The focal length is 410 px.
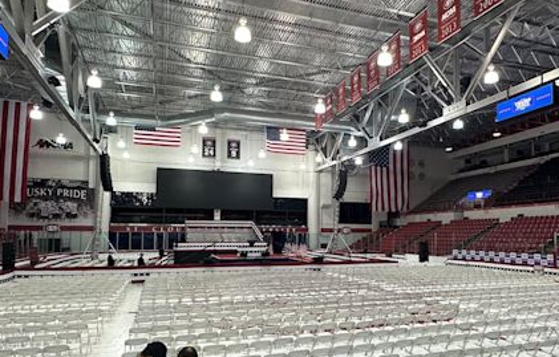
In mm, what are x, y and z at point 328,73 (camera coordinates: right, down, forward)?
(2289, -4793, 18804)

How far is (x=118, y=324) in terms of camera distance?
8.75m

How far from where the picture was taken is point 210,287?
37.1ft

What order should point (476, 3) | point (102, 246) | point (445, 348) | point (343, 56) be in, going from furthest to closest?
point (102, 246)
point (343, 56)
point (476, 3)
point (445, 348)

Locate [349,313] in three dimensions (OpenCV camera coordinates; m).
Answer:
(1.38, 2.63, 7.84)

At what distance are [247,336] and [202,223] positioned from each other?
68.9 ft

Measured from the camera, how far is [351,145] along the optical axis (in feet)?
73.5

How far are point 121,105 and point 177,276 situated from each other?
50.4 ft

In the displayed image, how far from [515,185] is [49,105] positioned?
2812 centimetres

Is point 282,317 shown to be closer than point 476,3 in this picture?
Yes

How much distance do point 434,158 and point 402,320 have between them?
104 ft

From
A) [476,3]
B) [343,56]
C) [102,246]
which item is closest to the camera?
[476,3]

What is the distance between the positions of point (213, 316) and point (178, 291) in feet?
11.4

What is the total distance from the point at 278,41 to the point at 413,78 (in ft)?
20.3

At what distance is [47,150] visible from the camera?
27.6m

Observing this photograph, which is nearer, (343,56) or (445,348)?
(445,348)

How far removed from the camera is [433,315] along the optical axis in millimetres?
7772

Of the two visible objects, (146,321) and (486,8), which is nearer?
(146,321)

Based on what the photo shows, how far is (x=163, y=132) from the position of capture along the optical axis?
2448cm

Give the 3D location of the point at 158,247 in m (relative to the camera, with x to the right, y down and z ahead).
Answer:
(-8.31, 4.82, 29.13)

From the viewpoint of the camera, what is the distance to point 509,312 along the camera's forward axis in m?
7.81

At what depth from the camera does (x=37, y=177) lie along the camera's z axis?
27.1 m

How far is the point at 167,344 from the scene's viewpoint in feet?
19.1
